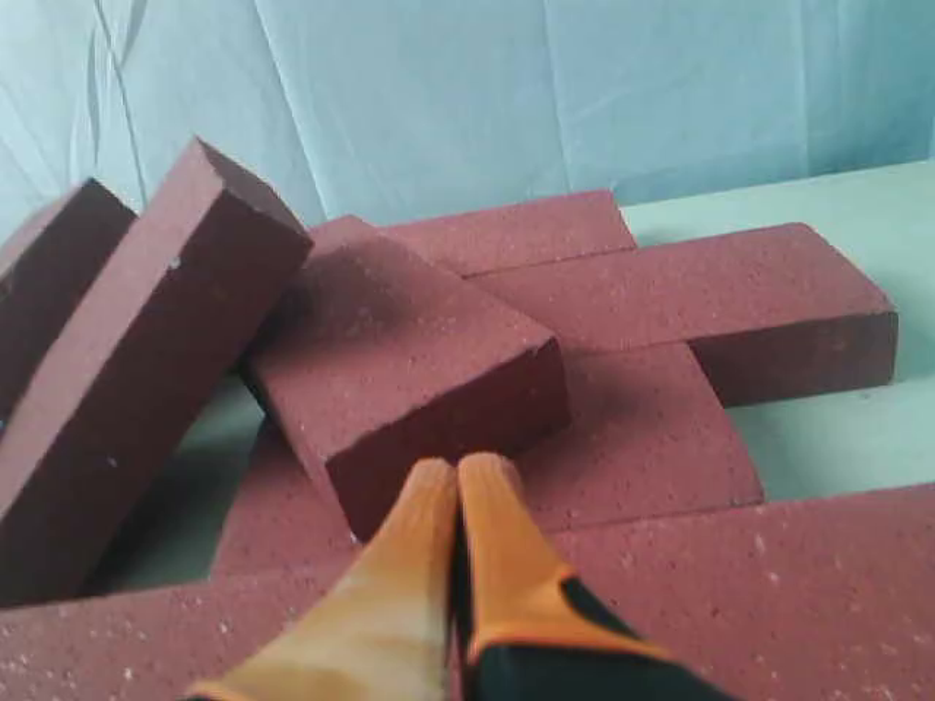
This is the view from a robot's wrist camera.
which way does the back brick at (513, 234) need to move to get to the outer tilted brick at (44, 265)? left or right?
left

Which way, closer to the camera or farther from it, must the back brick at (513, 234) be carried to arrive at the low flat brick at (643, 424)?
closer

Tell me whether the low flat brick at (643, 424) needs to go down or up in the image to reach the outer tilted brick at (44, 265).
up

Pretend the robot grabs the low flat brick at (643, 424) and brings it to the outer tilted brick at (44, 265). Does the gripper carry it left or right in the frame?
left

